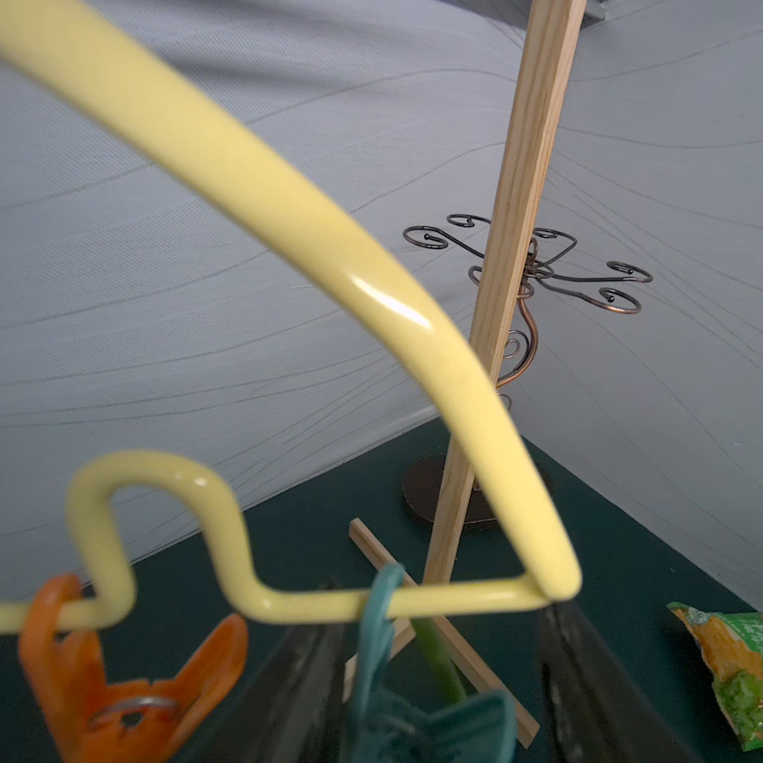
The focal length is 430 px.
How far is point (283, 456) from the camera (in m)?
0.573
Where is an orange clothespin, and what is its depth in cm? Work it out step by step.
Location: (82, 706)
Edges: (19, 657), (215, 704)
Size in the image = sqrt((215 - 19)^2 + (704 - 657)^2) = 202 px
True size: about 4.3 cm
Depth = focal length * true size / size in the image = 430 * 4.3 / 202 = 9.2 cm
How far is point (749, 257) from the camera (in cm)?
47.5
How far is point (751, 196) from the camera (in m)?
0.460
